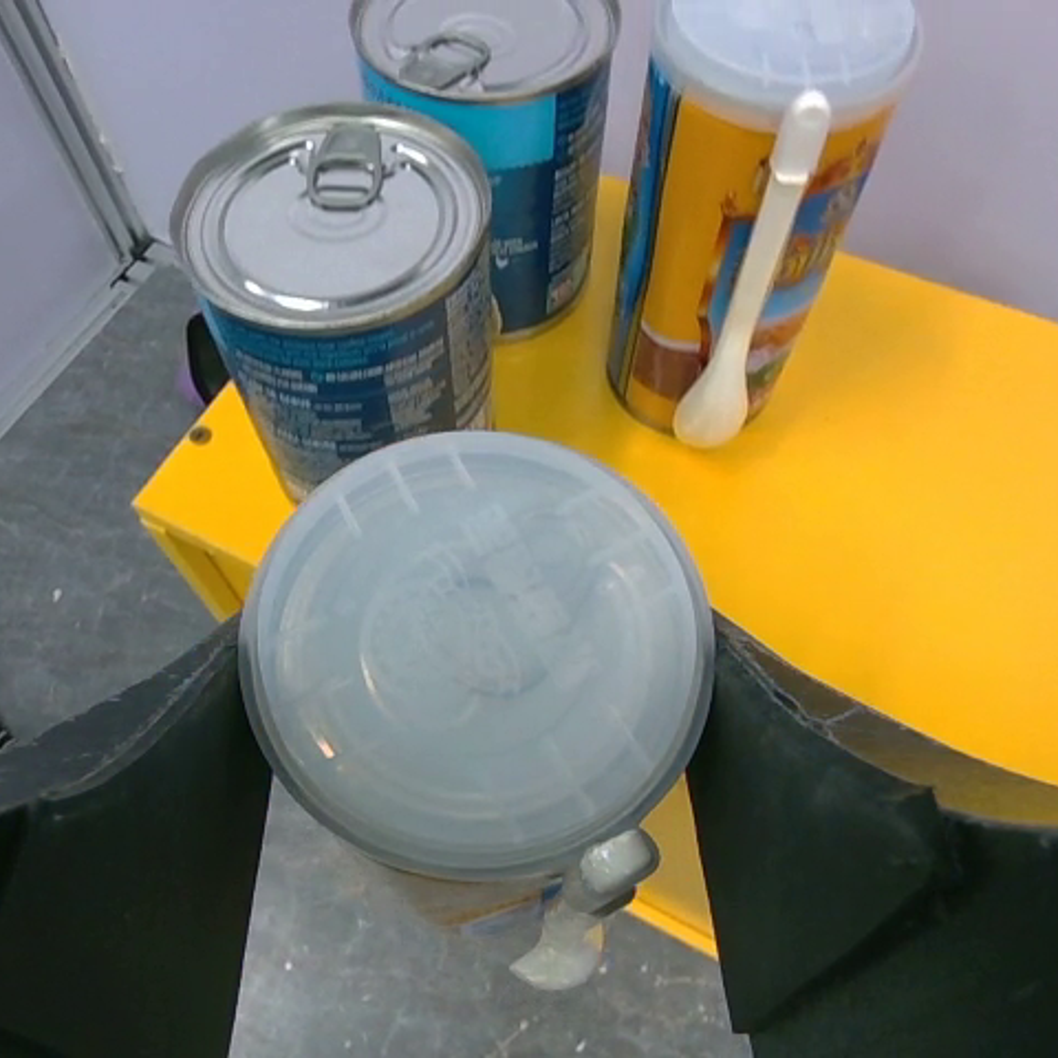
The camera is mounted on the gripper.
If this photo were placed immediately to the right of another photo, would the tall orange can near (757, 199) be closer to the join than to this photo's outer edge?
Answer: No
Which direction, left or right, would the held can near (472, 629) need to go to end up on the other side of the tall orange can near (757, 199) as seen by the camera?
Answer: Right
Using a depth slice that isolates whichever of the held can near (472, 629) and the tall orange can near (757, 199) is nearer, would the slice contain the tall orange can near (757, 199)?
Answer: No
